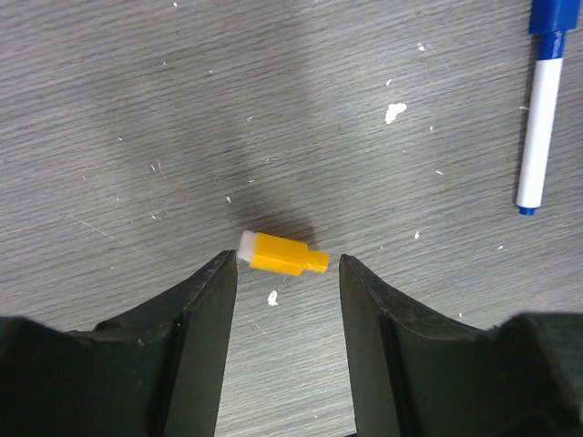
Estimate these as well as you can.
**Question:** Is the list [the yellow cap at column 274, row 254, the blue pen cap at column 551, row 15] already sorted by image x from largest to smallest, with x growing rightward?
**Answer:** no

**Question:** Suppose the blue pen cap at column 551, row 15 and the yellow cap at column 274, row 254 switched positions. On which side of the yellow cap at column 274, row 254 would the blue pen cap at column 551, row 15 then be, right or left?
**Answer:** left

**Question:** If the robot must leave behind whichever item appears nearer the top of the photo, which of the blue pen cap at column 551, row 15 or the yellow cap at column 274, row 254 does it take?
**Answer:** the yellow cap

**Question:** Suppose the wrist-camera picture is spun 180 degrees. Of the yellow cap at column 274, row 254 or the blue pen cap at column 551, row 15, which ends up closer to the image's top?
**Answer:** the yellow cap

